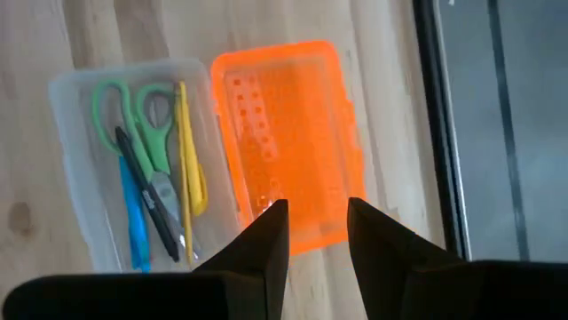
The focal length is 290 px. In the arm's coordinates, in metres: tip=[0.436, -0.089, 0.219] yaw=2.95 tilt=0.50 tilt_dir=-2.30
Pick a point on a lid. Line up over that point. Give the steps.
Lid: pixel (284, 141)
Where the gripper would land: (246, 189)
Offset right in the image ≈ 0.042 m
Offset up in the image ≈ 0.053 m
Image right, in the arm's axes = (cos(yaw), sin(yaw)) = (cos(2.95), sin(2.95)) = (-0.982, 0.190)
Image up, in the arm's axes = (-sin(yaw), cos(yaw)) = (-0.190, -0.982)
Move = offset right · image right + offset up · image up = 0.042 · (-0.982, 0.190) + 0.053 · (-0.190, -0.982) = (-0.051, -0.044) m
New position = tip + move = (0.436, -0.089) + (-0.051, -0.044) = (0.385, -0.133) m
Distance to move = √((-0.051)² + (-0.044)²) = 0.067 m
Lined up to begin with (within 0.02 m)? 0.067 ≥ 0.02, so no
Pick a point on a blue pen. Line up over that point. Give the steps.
Blue pen: pixel (133, 221)
Where the gripper would land: (246, 189)
Offset right in the image ≈ -0.110 m
Offset up in the image ≈ -0.032 m
Image right, in the arm's axes = (cos(yaw), sin(yaw)) = (cos(2.95), sin(2.95)) = (-0.982, 0.190)
Image up, in the arm's axes = (-sin(yaw), cos(yaw)) = (-0.190, -0.982)
Move = offset right · image right + offset up · image up = -0.110 · (-0.982, 0.190) + (-0.032) · (-0.190, -0.982) = (0.114, 0.011) m
New position = tip + move = (0.436, -0.089) + (0.114, 0.011) = (0.550, -0.078) m
Distance to move = √(0.114² + 0.011²) = 0.115 m
Lined up to begin with (within 0.02 m)? 0.115 ≥ 0.02, so no
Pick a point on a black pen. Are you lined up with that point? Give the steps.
Black pen: pixel (145, 192)
Where the gripper would land: (246, 189)
Offset right in the image ≈ -0.098 m
Offset up in the image ≈ -0.003 m
Image right, in the arm's axes = (cos(yaw), sin(yaw)) = (cos(2.95), sin(2.95)) = (-0.982, 0.190)
Image up, in the arm's axes = (-sin(yaw), cos(yaw)) = (-0.190, -0.982)
Move = offset right · image right + offset up · image up = -0.098 · (-0.982, 0.190) + (-0.003) · (-0.190, -0.982) = (0.097, -0.016) m
New position = tip + move = (0.436, -0.089) + (0.097, -0.016) = (0.533, -0.105) m
Distance to move = √(0.097² + (-0.016)²) = 0.098 m
Lined up (within 0.02 m)? 0.098 ≥ 0.02, so no
